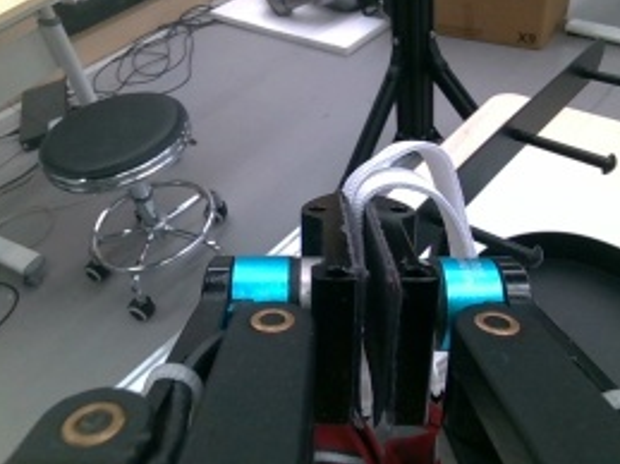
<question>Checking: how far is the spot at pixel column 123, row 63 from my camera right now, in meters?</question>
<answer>2.325 meters</answer>
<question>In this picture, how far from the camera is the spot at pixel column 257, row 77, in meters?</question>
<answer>2.049 meters</answer>
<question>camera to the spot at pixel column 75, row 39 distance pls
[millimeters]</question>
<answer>2188 millimeters</answer>
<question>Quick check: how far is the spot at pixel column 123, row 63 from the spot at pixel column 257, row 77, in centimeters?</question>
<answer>71.4 centimeters</answer>
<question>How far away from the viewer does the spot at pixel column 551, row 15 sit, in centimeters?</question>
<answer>184.1 centimeters</answer>
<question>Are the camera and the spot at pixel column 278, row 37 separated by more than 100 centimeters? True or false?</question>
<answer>True</answer>
